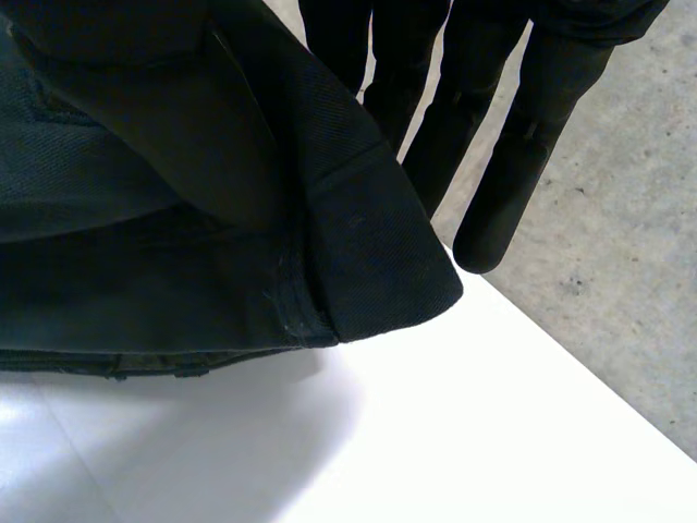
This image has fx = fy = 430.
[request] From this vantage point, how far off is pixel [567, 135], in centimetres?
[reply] Around 54.0 cm.
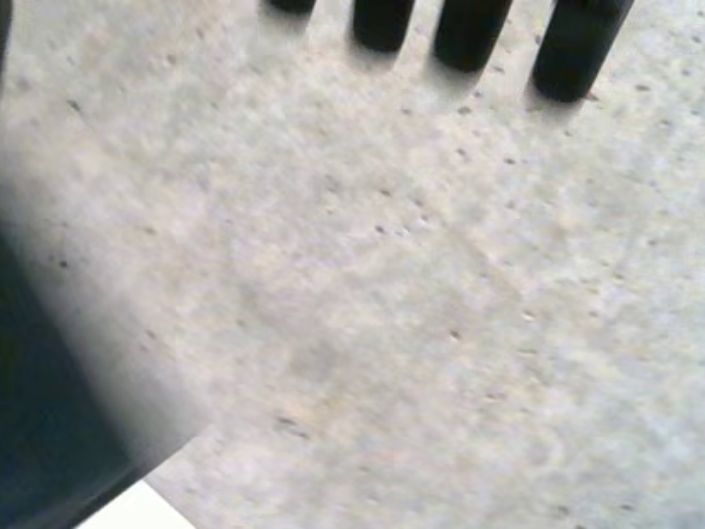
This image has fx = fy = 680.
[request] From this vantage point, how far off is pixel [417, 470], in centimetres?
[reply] Around 53.5 cm.
